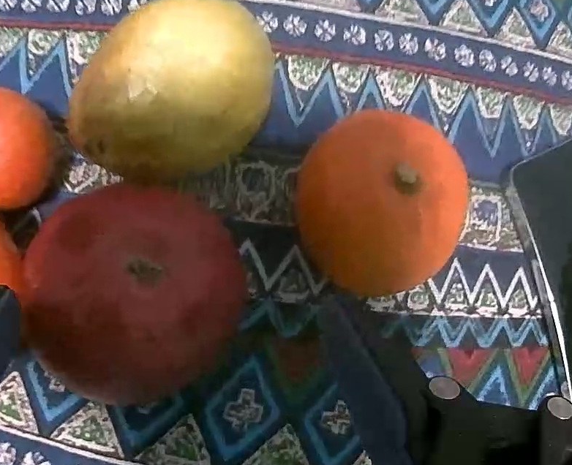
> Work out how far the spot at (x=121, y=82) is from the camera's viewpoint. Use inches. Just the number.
4.7
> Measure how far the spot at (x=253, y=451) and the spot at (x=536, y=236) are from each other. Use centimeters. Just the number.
14.7
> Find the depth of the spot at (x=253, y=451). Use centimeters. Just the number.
15.5
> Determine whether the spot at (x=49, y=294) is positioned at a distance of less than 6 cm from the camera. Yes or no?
no
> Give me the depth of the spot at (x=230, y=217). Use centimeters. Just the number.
17.7
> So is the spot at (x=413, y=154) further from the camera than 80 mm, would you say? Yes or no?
yes
